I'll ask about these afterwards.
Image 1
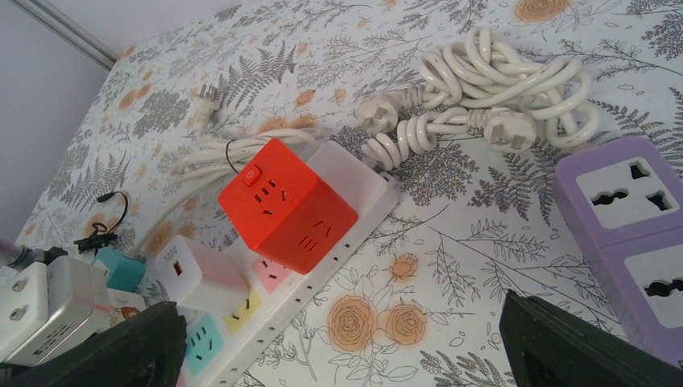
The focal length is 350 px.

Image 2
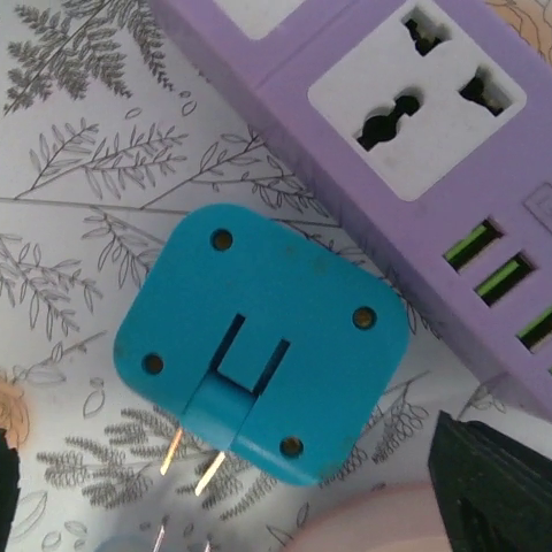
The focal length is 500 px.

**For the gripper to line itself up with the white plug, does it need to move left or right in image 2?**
right

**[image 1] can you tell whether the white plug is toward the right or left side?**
left

